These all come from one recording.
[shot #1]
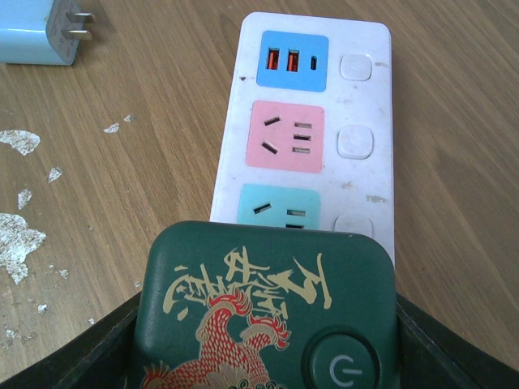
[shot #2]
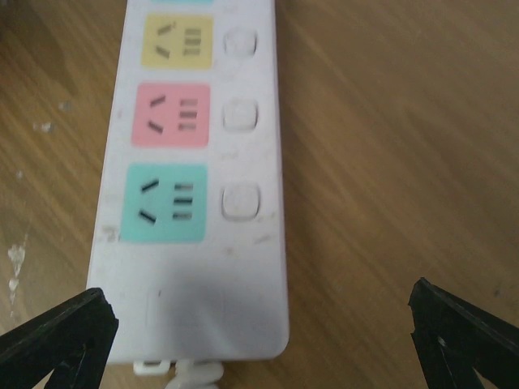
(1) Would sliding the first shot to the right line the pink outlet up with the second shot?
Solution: no
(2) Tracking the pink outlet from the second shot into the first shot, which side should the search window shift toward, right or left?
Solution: right
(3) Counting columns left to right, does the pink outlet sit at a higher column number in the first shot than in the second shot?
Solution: yes
